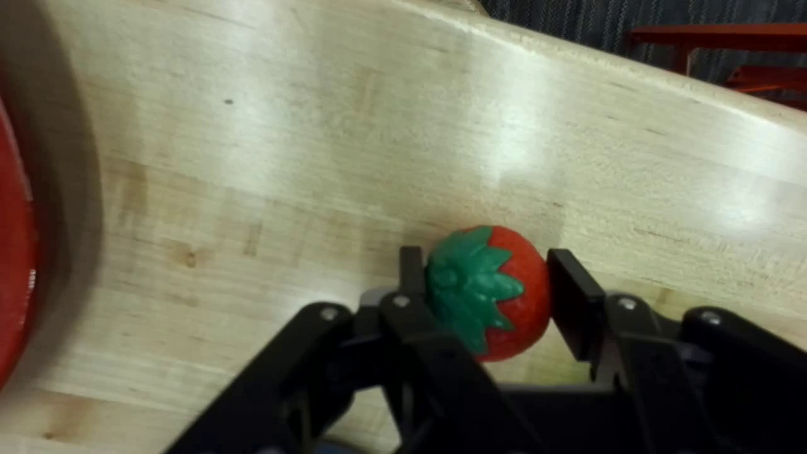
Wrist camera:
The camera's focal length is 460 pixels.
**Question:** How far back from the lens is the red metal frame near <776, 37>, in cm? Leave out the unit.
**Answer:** 68.0

